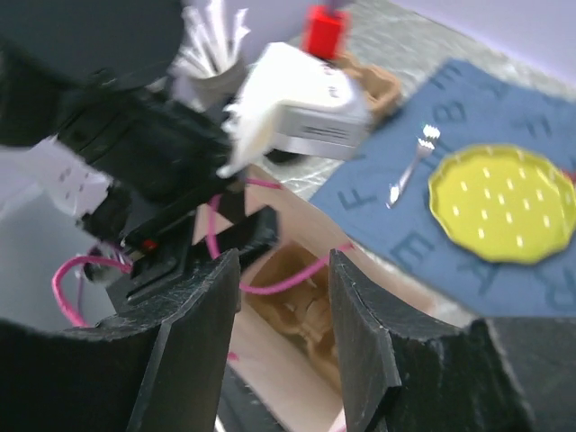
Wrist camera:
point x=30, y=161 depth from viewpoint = 15.8 inches.
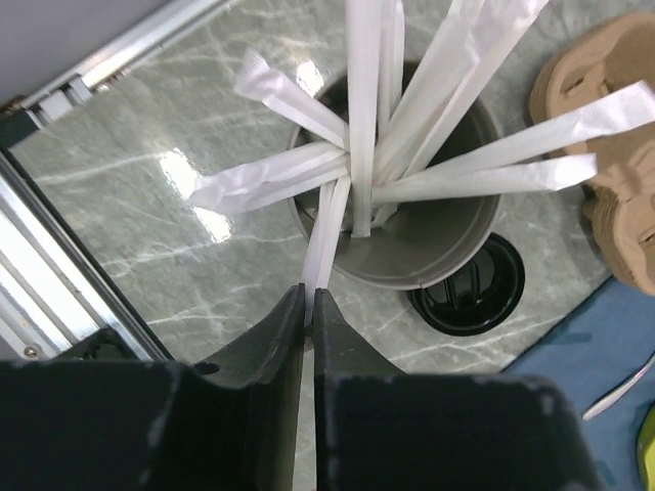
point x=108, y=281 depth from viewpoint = 13.3 inches.
